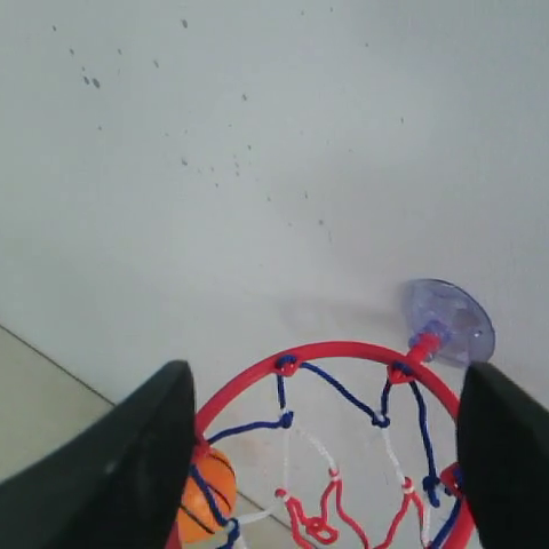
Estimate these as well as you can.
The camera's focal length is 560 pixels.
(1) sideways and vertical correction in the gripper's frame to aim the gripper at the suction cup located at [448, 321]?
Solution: 4.9 centimetres to the right, 3.4 centimetres down
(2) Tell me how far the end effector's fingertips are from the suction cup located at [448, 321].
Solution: Around 11.7 centimetres
